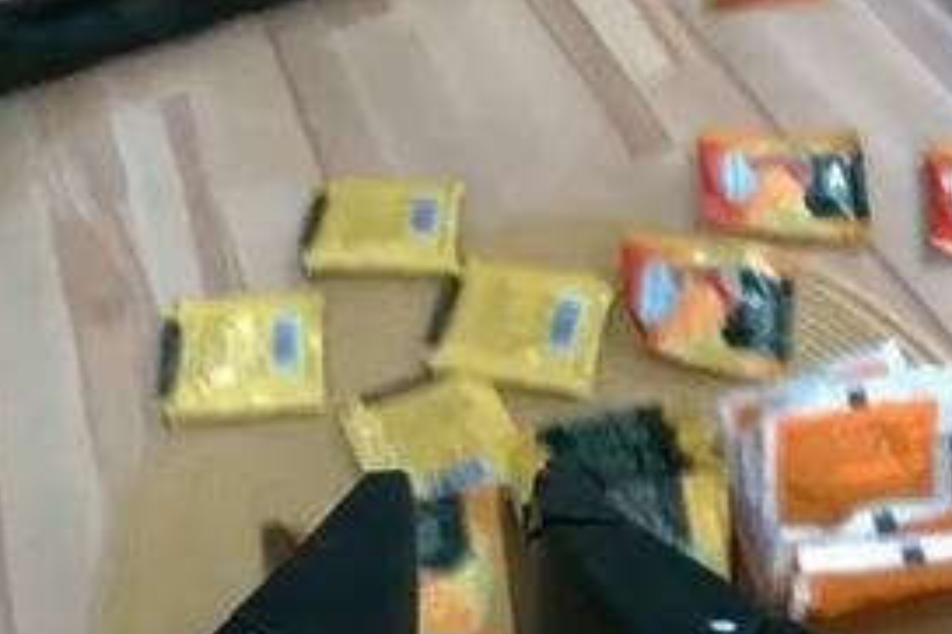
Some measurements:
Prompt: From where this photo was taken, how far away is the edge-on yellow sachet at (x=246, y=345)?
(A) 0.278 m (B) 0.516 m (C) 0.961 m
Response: B

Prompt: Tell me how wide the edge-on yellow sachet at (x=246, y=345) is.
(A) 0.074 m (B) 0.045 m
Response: A

